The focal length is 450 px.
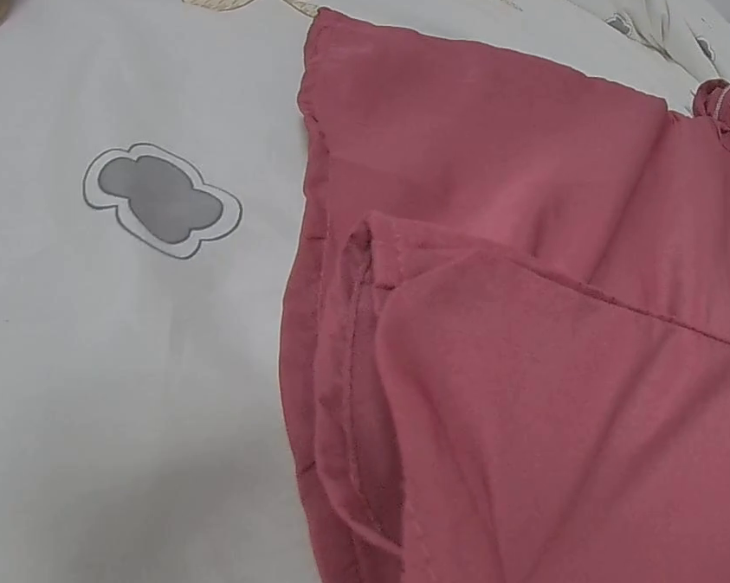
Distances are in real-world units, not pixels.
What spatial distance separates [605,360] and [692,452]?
1.82 inches

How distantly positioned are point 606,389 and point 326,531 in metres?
0.09

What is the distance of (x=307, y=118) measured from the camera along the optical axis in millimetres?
174

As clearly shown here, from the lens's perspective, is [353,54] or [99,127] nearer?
[99,127]

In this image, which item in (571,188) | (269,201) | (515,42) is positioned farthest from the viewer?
(515,42)

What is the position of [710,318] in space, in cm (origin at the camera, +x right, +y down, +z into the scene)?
(14.7, 0.4, 16.0)

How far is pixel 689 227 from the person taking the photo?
195 millimetres

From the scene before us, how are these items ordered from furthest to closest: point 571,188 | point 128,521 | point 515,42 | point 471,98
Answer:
point 515,42, point 471,98, point 571,188, point 128,521

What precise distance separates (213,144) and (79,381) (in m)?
0.09

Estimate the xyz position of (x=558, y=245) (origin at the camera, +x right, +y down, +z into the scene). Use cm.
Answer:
(6.8, -1.9, 15.4)

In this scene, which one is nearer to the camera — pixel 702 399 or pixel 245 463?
pixel 245 463

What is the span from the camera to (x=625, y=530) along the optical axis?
0.10m

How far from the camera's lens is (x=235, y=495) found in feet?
0.30

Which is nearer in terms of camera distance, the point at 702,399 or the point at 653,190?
the point at 702,399

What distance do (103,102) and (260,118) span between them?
0.192 ft

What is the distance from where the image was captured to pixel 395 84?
0.643 ft

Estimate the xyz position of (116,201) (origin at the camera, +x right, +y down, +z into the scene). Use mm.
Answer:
(-74, -30, 134)

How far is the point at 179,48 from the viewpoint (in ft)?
0.63

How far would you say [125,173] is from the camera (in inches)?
5.57

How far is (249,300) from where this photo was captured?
12.5 cm

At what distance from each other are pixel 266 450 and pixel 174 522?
2.6cm

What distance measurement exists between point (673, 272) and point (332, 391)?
15.8 centimetres

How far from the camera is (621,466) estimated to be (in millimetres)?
110
